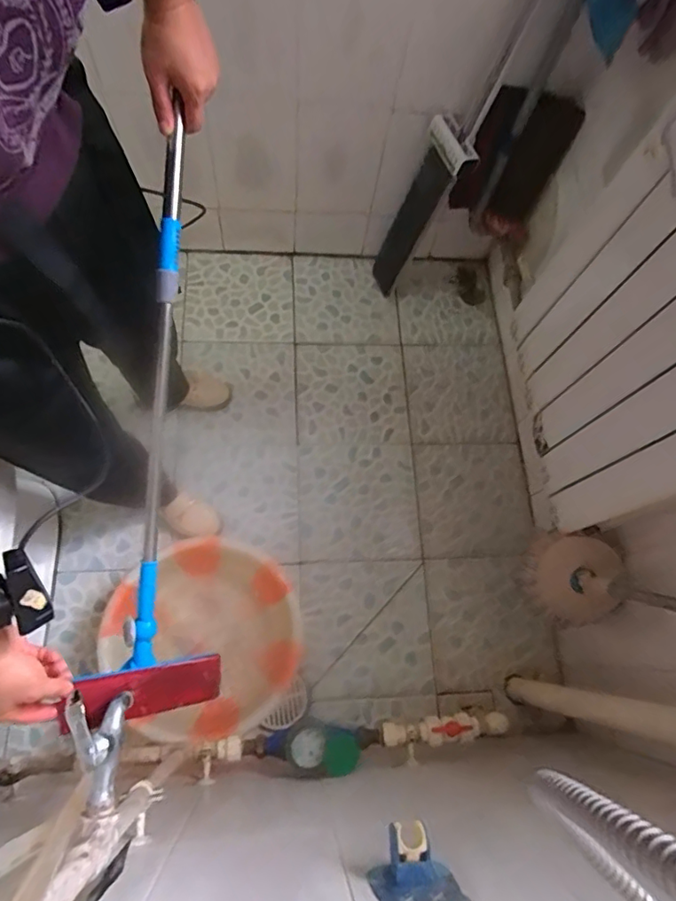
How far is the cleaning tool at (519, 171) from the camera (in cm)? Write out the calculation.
Opposite edges: (559, 95), (486, 234)
Real size across the line of sight ≈ 35.7 cm
Size in pixels = √((559 − 486)² + (234 − 95)²) = 157 px
Focal length ≈ 520 px
Depth = focal length × real size ÷ size in pixels = 520 × 35.7 ÷ 157 = 118.2 cm
